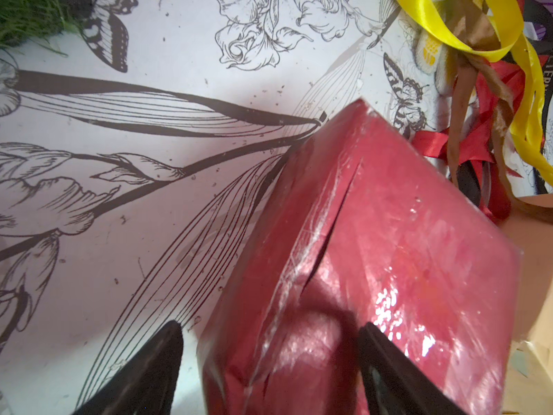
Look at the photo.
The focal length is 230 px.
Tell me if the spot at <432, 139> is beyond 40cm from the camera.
No.

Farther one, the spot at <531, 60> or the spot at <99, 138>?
The spot at <531, 60>.

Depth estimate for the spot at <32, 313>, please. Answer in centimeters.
10.8cm.

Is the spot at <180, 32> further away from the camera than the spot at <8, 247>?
Yes.

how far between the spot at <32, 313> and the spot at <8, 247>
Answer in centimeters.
3.1cm.

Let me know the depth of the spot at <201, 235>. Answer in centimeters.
14.3cm.

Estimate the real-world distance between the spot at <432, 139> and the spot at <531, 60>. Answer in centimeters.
19.3cm.

